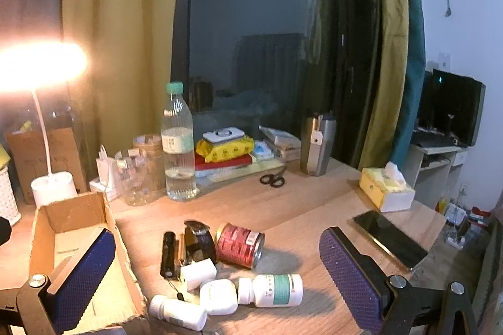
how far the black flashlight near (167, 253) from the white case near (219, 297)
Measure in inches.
The distance is about 4.4 inches.
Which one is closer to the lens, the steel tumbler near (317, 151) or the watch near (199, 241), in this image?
Closer: the watch
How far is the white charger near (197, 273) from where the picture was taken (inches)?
Roughly 11.1 inches.
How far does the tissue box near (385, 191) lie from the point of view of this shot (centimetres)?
The tissue box near (385, 191) sits about 41.3 centimetres away.
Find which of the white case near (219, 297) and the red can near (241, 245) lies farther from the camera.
That would be the red can.
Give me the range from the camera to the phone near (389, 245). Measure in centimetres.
Somewhere near 32.4 centimetres.
